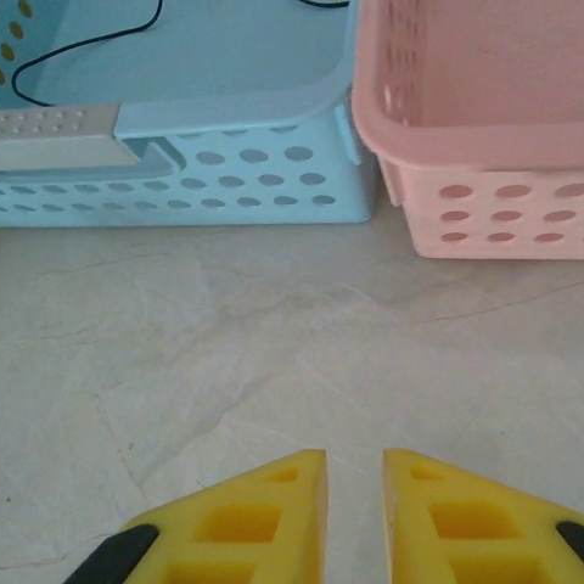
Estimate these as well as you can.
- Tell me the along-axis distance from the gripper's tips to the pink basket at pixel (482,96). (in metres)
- About 0.146 metres along the axis.
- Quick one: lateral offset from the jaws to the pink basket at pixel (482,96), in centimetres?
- 5.4 centimetres to the right.
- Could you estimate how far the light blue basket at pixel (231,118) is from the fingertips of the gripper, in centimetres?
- 8.8 centimetres.
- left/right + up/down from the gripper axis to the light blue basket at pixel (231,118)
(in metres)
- It's 0.030 metres to the left and 0.059 metres up in the gripper's frame.
